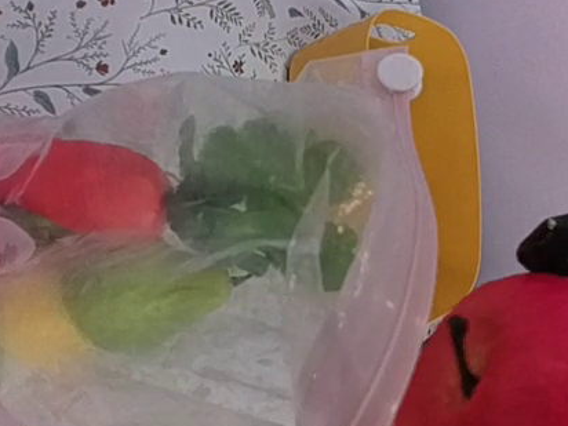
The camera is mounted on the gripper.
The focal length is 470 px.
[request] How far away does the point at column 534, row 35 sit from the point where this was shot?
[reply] 0.589 meters
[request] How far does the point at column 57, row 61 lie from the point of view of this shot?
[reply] 0.313 meters
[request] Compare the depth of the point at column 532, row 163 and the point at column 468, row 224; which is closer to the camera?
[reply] The point at column 468, row 224
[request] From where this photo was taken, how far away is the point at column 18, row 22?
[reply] 0.289 meters
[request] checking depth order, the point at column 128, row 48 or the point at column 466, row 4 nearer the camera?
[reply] The point at column 128, row 48
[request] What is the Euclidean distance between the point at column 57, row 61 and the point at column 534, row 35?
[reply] 0.621 meters
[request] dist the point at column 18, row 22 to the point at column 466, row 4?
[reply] 0.631 meters
